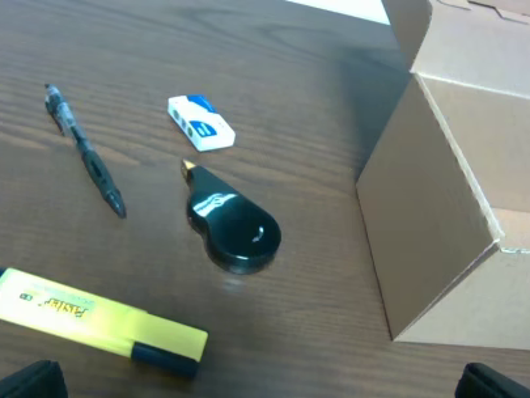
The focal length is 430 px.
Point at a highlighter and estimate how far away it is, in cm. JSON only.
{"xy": [16, 296], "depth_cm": 20.6}
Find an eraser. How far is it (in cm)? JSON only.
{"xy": [206, 128], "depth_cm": 31.5}
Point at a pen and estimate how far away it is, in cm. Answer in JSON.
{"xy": [58, 106], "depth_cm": 30.7}
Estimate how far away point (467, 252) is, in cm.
19.6
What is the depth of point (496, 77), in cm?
28.4
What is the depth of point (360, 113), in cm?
40.8
